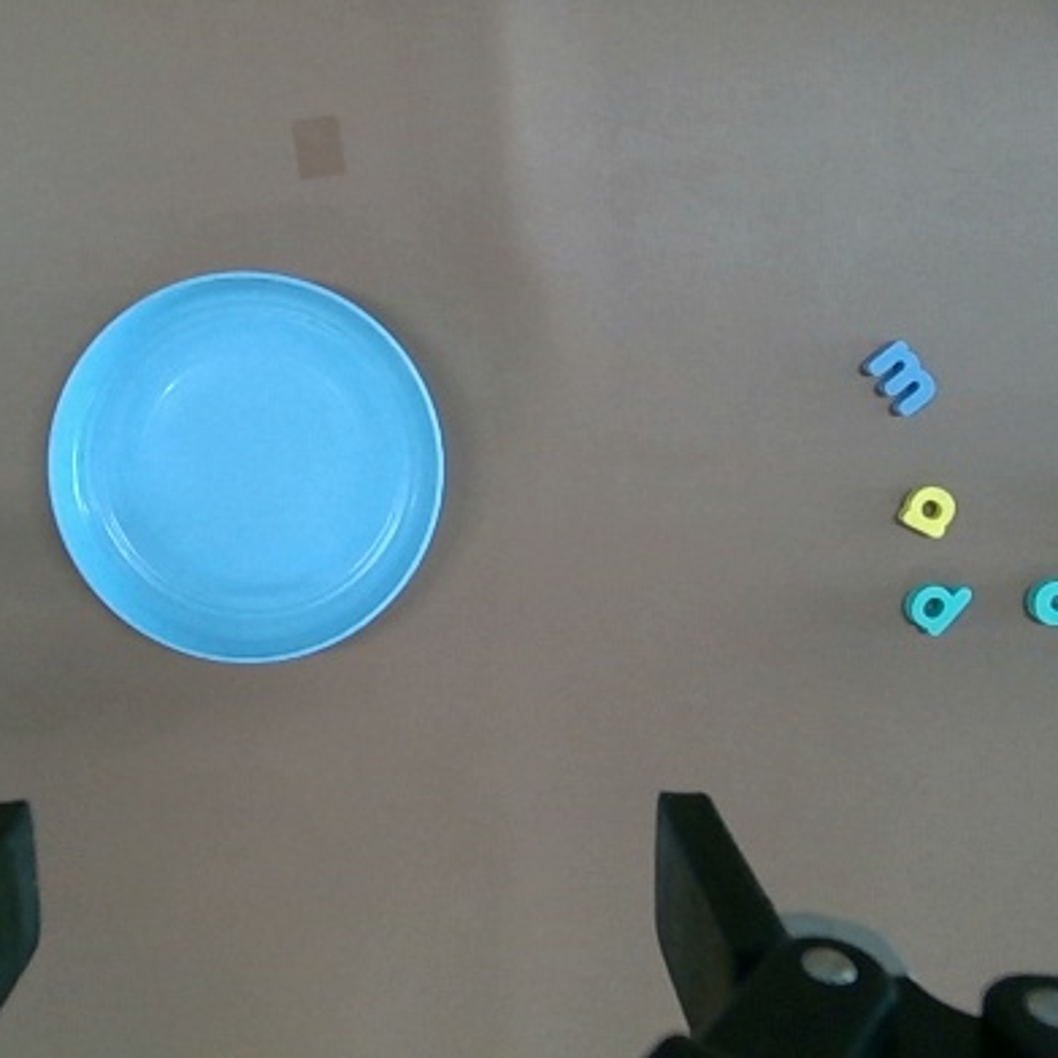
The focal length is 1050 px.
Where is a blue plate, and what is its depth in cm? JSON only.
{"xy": [242, 442], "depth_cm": 54.4}
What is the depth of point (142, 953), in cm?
57.3
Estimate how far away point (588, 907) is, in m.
0.58
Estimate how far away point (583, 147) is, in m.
0.54
